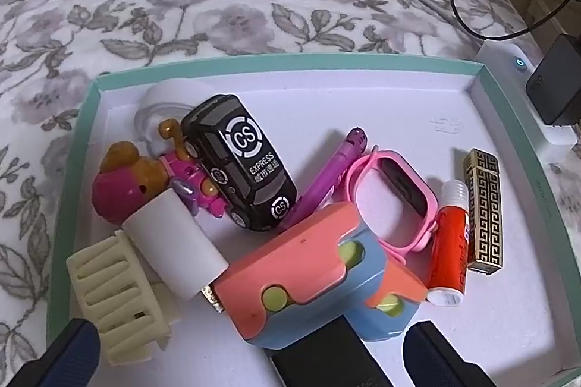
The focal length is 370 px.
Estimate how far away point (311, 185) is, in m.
0.192
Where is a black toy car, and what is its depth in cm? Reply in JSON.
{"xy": [226, 141], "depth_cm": 16.0}
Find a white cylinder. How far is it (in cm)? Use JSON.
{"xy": [163, 232], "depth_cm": 14.6}
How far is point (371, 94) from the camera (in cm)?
24.4
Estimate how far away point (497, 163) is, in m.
0.200
